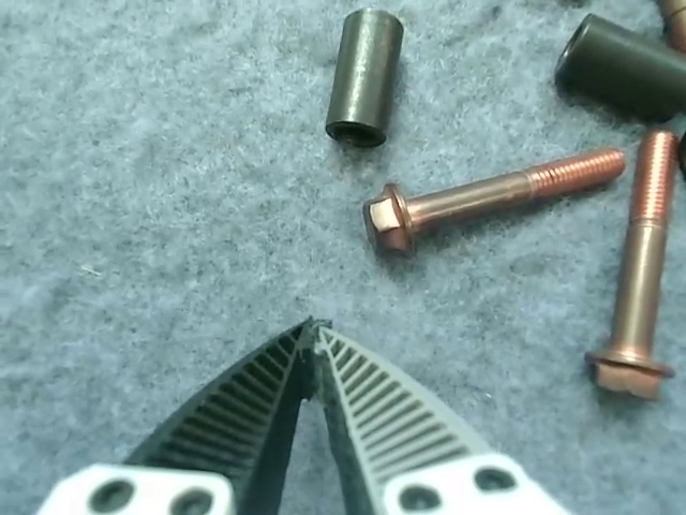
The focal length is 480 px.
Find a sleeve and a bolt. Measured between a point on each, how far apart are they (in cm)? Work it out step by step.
Sleeve: at (366, 76), depth ≈ 13.3 cm
Bolt: at (489, 196), depth ≈ 13.3 cm
Difference across the image ≈ 4.7 cm
Depth difference = 13.3 − 13.3 = 0.0 cm
Straight-line distance = √(difference across the image² + depth difference²) = √(4.7² + 0.0²) = 4.7 cm
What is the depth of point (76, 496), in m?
0.067
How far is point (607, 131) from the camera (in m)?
0.143
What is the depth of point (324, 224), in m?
0.143
